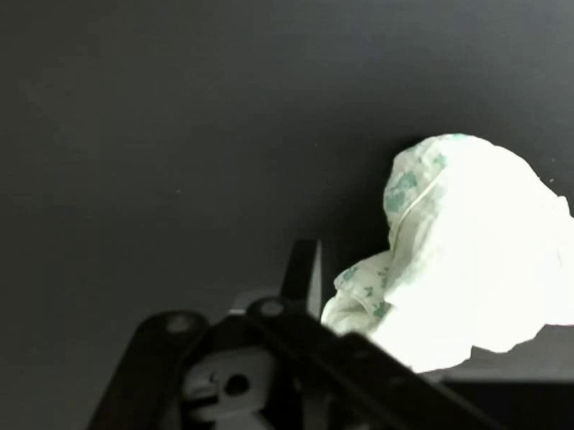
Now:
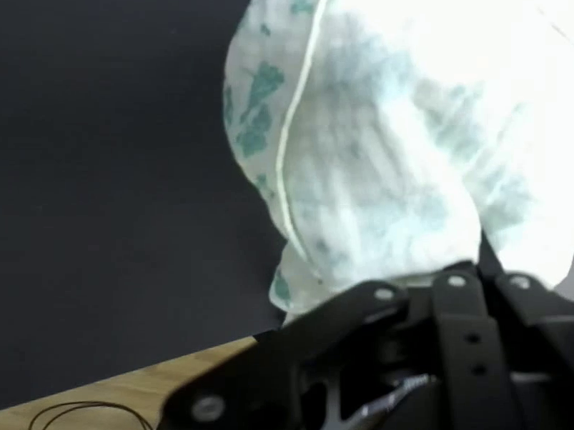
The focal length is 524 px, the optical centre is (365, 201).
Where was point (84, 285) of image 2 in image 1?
out of view
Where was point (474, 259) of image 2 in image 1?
moved
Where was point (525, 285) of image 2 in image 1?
on the gripper
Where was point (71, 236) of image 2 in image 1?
out of view
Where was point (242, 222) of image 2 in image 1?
out of view
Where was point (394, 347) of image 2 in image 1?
on the gripper
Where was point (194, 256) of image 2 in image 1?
out of view
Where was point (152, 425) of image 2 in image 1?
on the gripper
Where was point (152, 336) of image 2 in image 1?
out of view
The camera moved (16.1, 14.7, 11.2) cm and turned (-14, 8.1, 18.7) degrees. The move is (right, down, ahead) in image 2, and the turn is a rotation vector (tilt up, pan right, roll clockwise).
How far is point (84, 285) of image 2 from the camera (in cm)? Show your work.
In image 1: out of view, so can't triangulate
Depth by eye: about 42.3 cm
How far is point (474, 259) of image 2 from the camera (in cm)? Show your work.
In image 1: it moved, so can't triangulate
Depth by eye: about 14.2 cm
